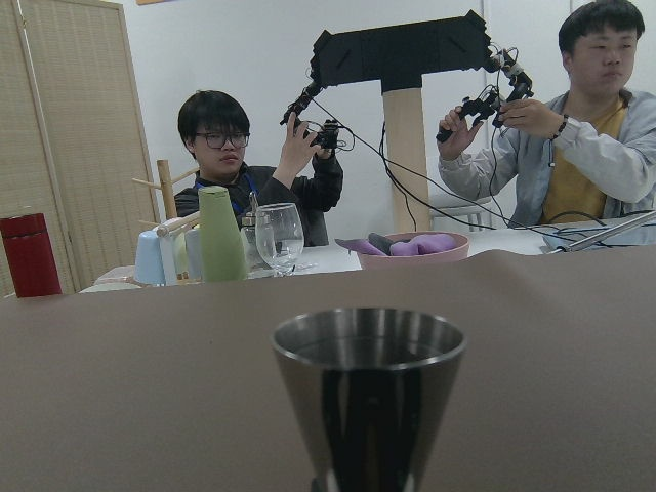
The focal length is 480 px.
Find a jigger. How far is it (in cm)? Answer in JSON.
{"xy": [367, 371], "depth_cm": 13.4}
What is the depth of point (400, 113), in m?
1.192
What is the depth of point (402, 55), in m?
1.161
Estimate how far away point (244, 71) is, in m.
2.454
